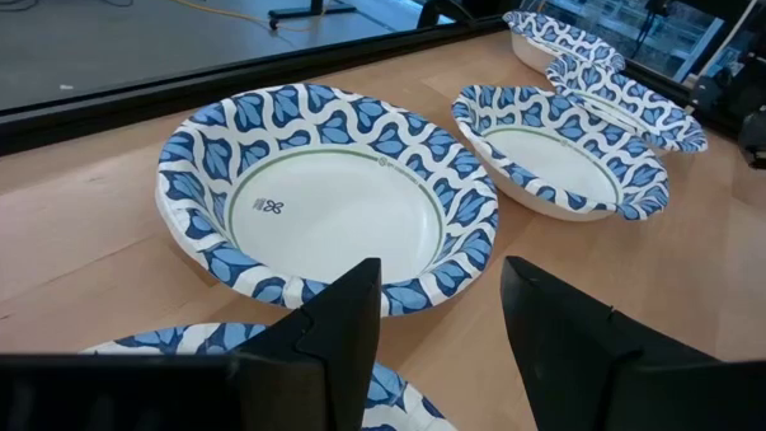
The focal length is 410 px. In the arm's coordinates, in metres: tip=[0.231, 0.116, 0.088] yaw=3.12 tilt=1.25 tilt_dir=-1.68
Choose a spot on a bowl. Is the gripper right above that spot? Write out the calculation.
Bowl: at (576, 168)
Going straight down, the gripper lands at: (379, 405)
Gap right in the picture ≈ 0.181 m
Gap up in the picture ≈ 0.254 m
Picture right, in the arm's axes = (cos(yaw), sin(yaw)) = (cos(3.12), sin(3.12)) = (-1.000, 0.022)
Picture up, in the arm's axes = (-sin(yaw), cos(yaw)) = (-0.022, -1.000)
Move = gap right × picture right + gap up × picture up = 0.181 × (-1.000, 0.022) + 0.254 × (-0.022, -1.000) = (-0.187, -0.250) m
Goal = tip + move = (0.231, 0.116) + (-0.187, -0.250) = (0.044, -0.134) m
Distance to move = √((-0.187)² + (-0.250)²) = 0.312 m
Lined up (within 0.02 m)? 0.312 ≥ 0.02, so no
